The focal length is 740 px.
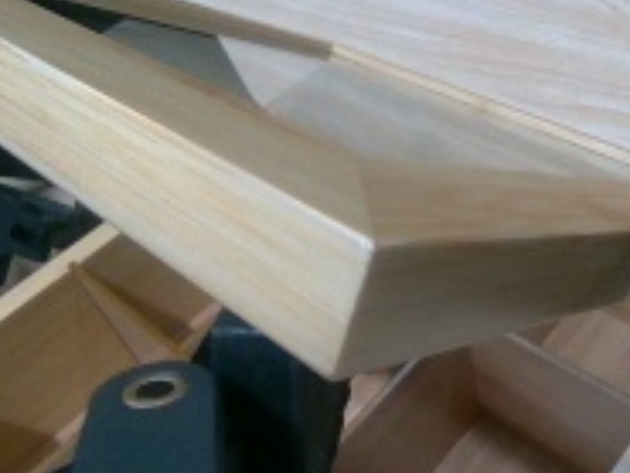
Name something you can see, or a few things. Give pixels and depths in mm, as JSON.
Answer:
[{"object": "lid", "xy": [274, 216], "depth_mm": 70}]

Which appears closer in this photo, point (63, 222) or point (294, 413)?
point (294, 413)

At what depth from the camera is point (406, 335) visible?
0.236 ft

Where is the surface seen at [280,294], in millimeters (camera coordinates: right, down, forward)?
(-3, 5, 71)

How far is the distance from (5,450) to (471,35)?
0.361 meters

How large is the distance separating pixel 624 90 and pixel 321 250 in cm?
40.0

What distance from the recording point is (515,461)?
0.268 metres

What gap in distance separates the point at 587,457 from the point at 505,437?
0.039m

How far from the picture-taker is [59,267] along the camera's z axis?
0.305 m

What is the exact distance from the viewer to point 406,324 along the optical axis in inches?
2.79

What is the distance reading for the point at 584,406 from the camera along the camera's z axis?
0.225 meters

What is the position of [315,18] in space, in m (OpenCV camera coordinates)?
(0.002, -0.160, 0.548)

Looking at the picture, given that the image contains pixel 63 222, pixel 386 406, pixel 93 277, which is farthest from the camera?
pixel 63 222

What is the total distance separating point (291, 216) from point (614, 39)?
447 millimetres

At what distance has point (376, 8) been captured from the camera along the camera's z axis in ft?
1.773

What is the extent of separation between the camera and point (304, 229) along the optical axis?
0.067 metres

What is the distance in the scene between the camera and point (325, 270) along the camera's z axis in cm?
6.6

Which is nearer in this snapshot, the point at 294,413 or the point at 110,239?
the point at 294,413
